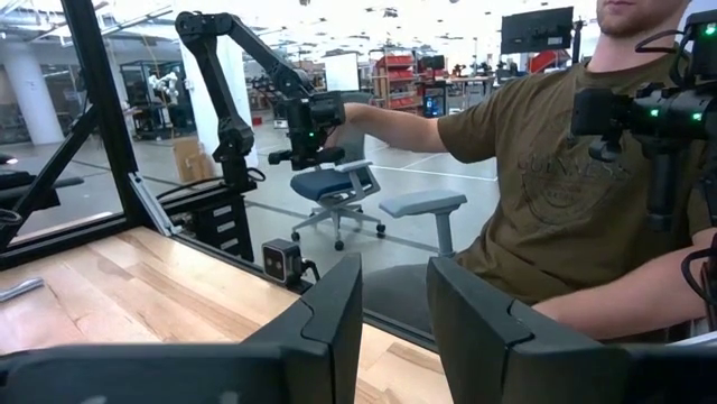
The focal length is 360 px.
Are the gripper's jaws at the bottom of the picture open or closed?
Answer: Open
depth of the surface at (48,341)
(Unit: inches)
Answer: 15.9in.
The surface at (286,355) and the olive shirt at (559,178): which is further from the camera?
Answer: The olive shirt at (559,178).
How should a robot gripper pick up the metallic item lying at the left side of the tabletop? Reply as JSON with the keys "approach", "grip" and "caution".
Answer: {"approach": "from above, with the jaws on either side of its narrow width", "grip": "close gently but firmly across the item", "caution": "avoid pressing the fingertips into the wooden surface"}
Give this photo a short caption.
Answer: A person working with robot arms beside a table
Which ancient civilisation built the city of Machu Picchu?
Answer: The Inca
what is distance of the surface at (325,23) to the camera
(Unit: inches)
Answer: 165.1in.
